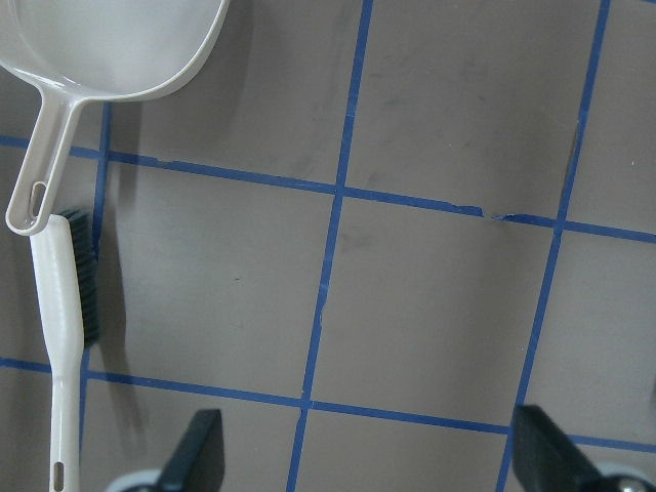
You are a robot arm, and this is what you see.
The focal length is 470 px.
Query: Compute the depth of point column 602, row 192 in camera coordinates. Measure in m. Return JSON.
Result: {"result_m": 0.498}
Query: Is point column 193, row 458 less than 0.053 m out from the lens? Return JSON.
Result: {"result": false}
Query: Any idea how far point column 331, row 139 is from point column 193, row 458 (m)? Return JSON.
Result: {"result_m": 0.404}
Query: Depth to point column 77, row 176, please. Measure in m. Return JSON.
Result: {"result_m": 0.487}
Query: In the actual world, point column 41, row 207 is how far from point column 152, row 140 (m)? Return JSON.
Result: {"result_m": 0.126}
